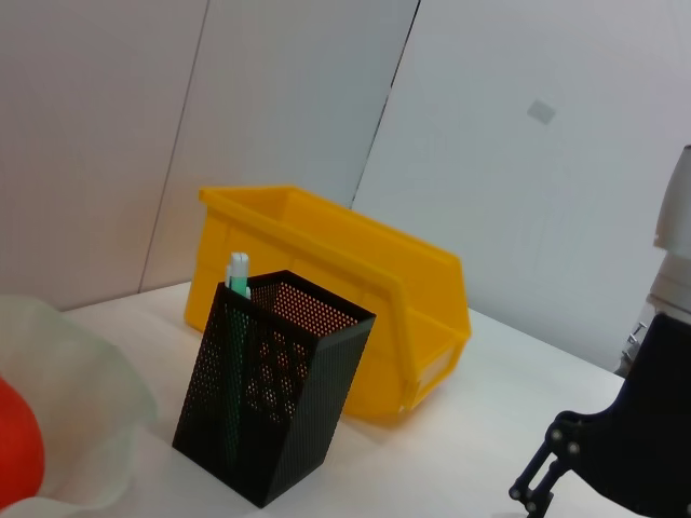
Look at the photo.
Between the point at x=497, y=107 and the point at x=510, y=67, what's the distance? (in cm) Reply in plain English.
Straight line: 5.0 cm.
Check whether the point at x=420, y=423 lies at a greater depth than the point at x=510, y=67. Answer yes or no.
No
Compute the depth of the point at x=66, y=298 in camera coordinates. (in cm) Reply in plain English.
Close to 51.6 cm.
For my depth test, please say which of the point at x=452, y=323 and the point at x=497, y=107 is the farther object. Reply in plain English.
The point at x=497, y=107 is the more distant one.
What's the spatial distance between the point at x=66, y=298 and the point at x=538, y=401? (in cm) Reply in plain English.
roughly 43.8 cm
Can you tell how far the point at x=538, y=401 is from the camera? (in cm) Reply in plain English.
Maybe 64.1 cm.
quick q: the point at x=650, y=200 under 56 cm from the cam? Answer yes or no.
No
